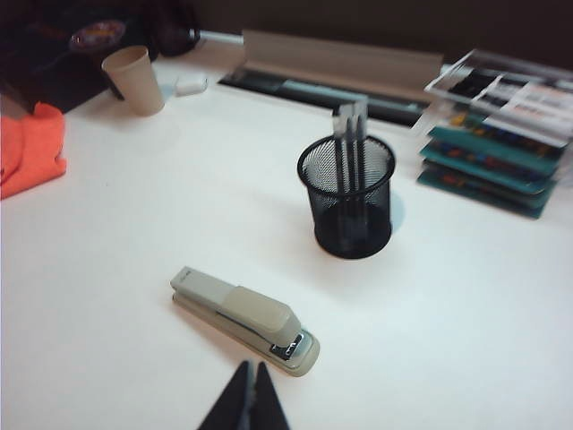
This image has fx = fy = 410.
Along the gripper's forward direction, how far do the fingertips have left to the stapler near 260,322 in millimetres? 170 millimeters.
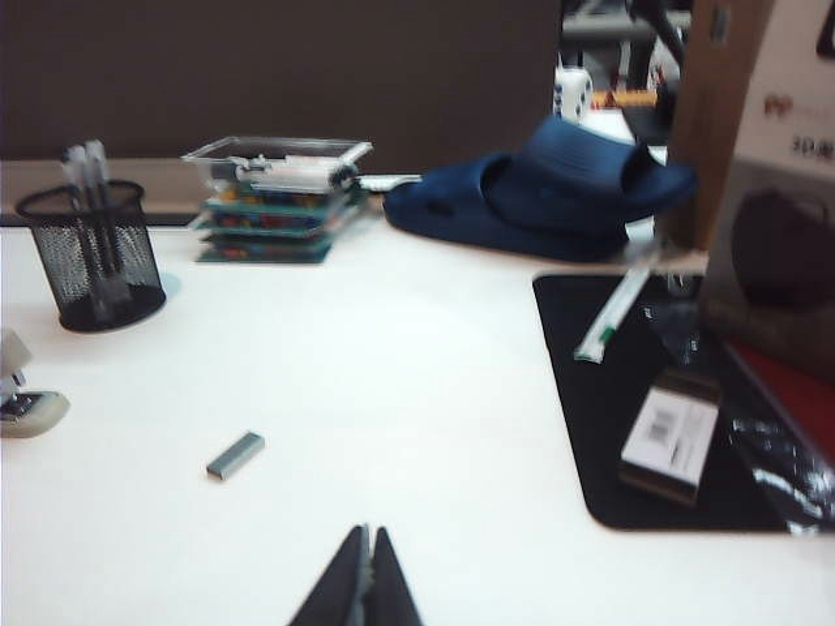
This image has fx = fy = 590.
Along the gripper's forward direction, how far do the fingertips have left to the stapler near 30,414 in millimetres? 216 millimeters.
